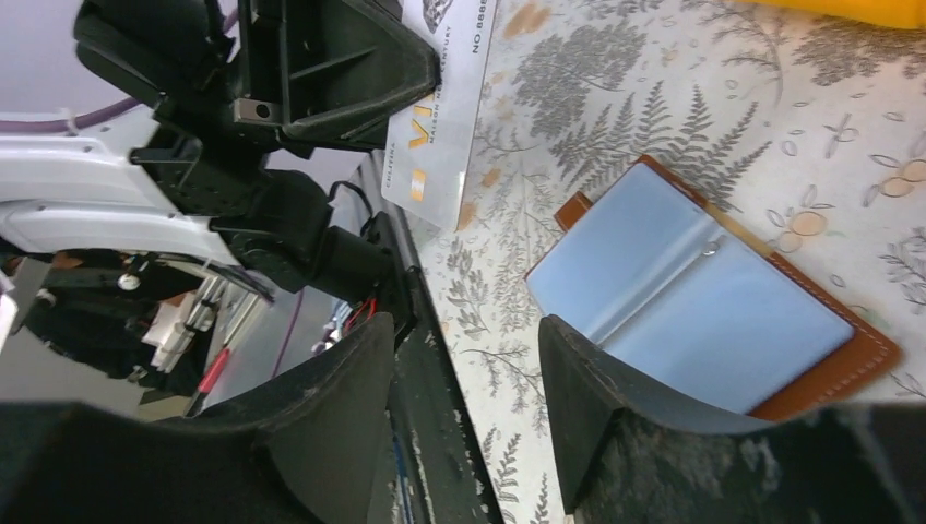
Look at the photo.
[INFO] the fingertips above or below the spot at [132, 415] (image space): above
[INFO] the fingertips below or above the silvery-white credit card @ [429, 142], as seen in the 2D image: below
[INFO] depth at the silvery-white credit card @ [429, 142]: 6.6 inches
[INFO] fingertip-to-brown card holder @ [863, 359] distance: 5.2 inches
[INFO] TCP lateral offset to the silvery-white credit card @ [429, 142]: 0.5 inches left
